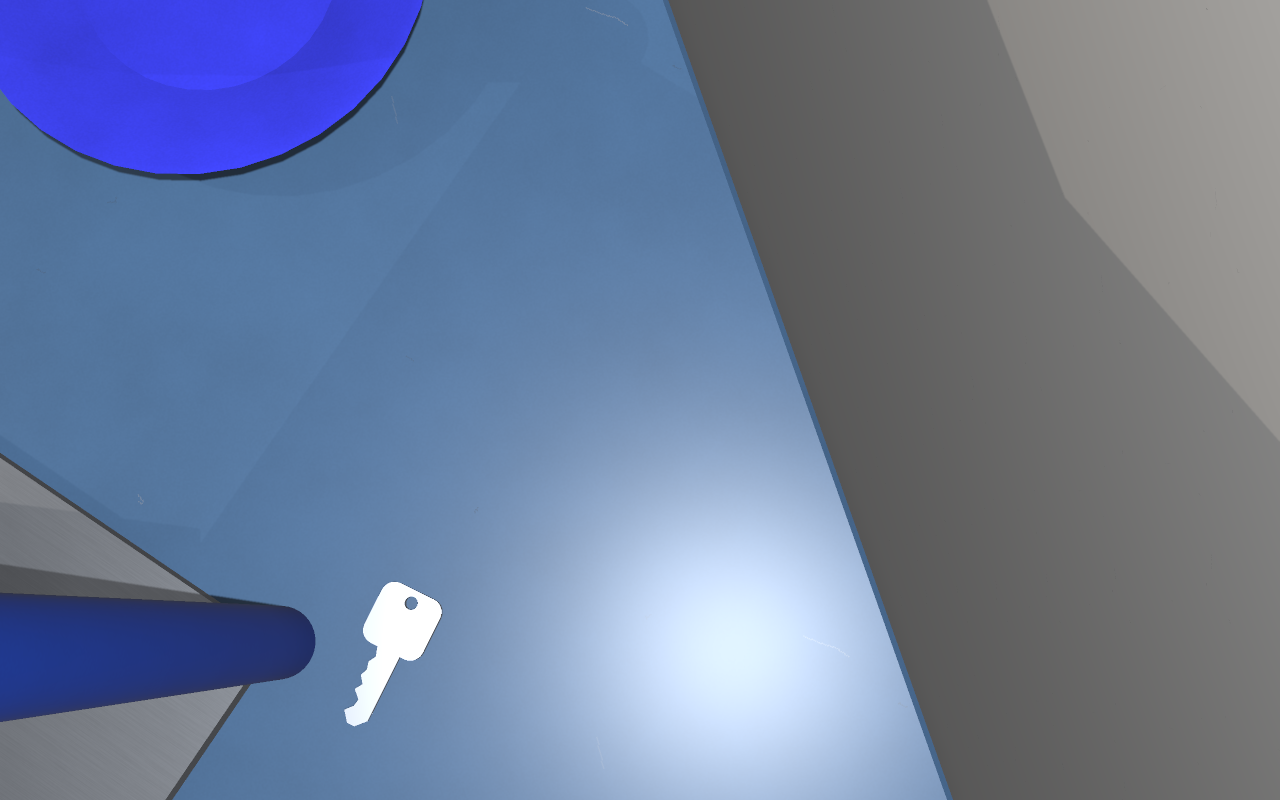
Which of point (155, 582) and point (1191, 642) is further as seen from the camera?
point (1191, 642)

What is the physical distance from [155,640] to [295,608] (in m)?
0.139

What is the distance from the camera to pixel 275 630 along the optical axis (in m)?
0.386

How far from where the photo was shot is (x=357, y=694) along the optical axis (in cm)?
42.3

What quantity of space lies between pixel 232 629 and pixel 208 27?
0.687ft

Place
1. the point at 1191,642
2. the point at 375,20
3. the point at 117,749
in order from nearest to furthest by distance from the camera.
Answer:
the point at 117,749, the point at 375,20, the point at 1191,642

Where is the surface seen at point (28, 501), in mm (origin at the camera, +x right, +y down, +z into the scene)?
(-184, 31, 428)

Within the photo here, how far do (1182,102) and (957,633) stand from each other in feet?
2.089

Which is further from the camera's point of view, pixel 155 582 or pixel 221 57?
pixel 221 57

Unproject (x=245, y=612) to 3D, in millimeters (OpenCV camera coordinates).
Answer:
(-102, 55, 369)

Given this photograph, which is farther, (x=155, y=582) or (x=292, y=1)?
(x=292, y=1)

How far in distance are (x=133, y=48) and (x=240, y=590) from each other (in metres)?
0.176

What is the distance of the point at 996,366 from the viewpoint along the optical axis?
71.3cm

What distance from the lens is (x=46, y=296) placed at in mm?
446

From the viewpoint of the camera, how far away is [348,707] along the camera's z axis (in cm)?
42.5

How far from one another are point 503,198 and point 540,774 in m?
0.177

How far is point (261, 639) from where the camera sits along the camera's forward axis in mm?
370

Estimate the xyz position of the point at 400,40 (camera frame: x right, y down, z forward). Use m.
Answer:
(-0.074, -0.111, 0.438)

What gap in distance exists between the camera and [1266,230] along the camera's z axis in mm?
411

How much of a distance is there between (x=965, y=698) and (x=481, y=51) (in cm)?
75.1

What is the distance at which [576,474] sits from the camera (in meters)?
0.436

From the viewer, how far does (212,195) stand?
0.450 m

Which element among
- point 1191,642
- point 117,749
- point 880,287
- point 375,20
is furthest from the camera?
point 880,287
